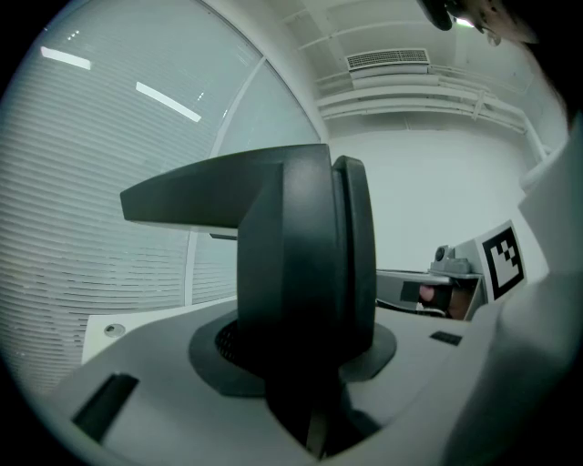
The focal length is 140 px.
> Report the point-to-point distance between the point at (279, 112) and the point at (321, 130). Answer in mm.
867
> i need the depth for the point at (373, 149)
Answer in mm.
1413
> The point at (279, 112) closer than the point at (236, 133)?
Nope.
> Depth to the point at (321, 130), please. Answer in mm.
1448
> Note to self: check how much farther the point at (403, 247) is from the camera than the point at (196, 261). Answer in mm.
666
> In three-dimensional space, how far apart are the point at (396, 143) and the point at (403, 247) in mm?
1254
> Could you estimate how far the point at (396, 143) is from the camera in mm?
1261
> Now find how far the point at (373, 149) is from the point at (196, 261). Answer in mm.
2040
